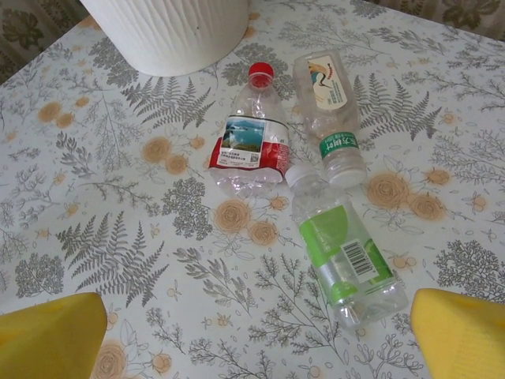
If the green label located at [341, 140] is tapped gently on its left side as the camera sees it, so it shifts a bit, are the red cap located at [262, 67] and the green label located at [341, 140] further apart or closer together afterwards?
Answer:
further apart
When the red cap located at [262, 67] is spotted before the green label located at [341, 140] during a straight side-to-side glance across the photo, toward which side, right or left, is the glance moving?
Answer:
right
